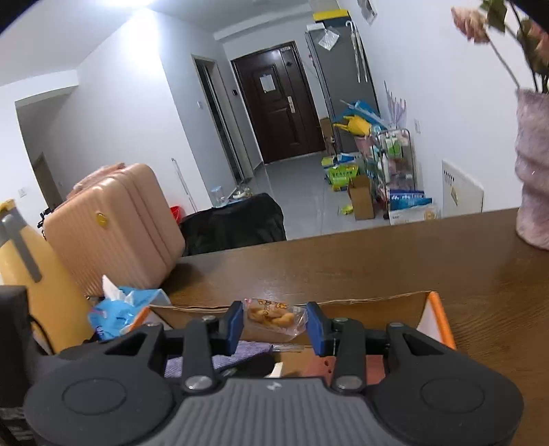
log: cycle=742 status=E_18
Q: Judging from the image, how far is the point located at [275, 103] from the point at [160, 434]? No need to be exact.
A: 470 cm
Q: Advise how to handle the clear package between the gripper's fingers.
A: Hold it with a gentle, steady grip so the clear wrapping and its contents aren't crushed.
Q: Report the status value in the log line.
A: E_18
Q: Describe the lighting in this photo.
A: Bright indoor lighting, with a glare near the ceiling.
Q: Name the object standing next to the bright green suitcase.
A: The suitcase is pink, not green.
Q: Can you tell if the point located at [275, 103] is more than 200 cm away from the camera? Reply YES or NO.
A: YES
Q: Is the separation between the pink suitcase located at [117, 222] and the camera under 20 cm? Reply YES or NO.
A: NO
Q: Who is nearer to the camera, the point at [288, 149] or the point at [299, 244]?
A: the point at [299, 244]
